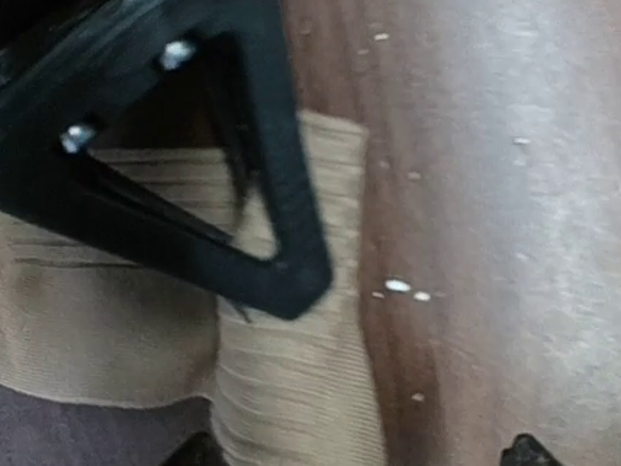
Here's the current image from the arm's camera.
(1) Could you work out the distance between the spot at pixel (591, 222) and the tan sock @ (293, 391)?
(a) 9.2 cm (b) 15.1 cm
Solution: (a)
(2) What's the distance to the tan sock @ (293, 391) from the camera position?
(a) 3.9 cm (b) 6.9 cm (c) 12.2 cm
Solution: (c)
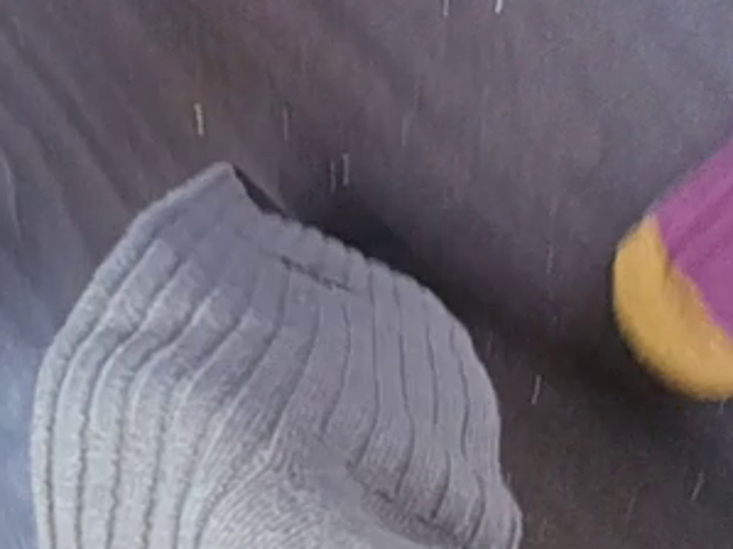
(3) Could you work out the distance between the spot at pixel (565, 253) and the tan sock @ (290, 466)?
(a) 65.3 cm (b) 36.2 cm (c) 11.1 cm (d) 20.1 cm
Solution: (d)
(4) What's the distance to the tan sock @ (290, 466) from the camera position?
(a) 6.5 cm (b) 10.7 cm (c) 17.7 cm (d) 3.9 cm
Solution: (b)
